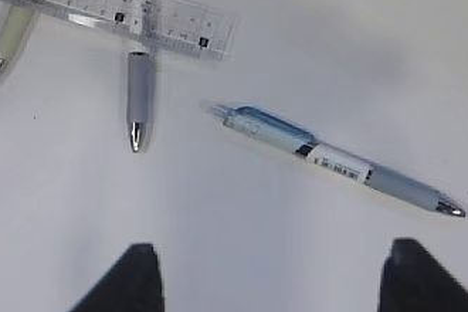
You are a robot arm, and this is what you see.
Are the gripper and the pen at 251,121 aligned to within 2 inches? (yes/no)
no
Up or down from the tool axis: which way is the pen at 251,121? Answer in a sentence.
To aim directly at the pen at 251,121, the end effector must shift, in its own frame, down.
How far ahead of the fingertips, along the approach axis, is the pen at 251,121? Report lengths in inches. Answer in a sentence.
Counting only the direction the gripper points, the pen at 251,121 is ahead of the jaw tips by 9.6 inches.
